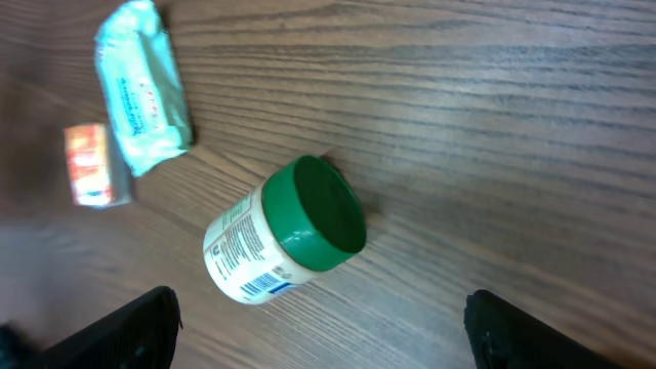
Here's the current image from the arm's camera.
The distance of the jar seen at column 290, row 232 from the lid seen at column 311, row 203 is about 1.8 cm.
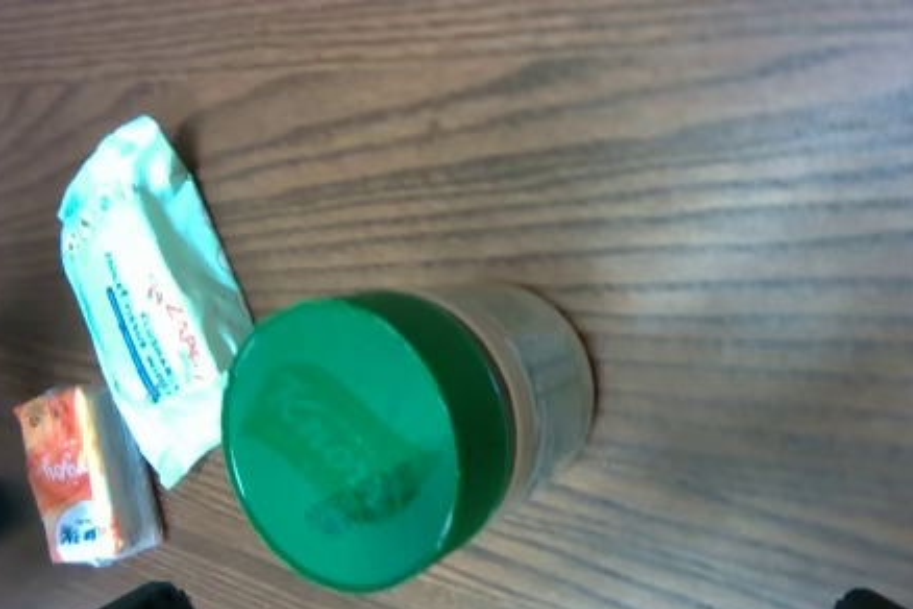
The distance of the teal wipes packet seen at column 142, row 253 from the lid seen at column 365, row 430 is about 16.0 cm.
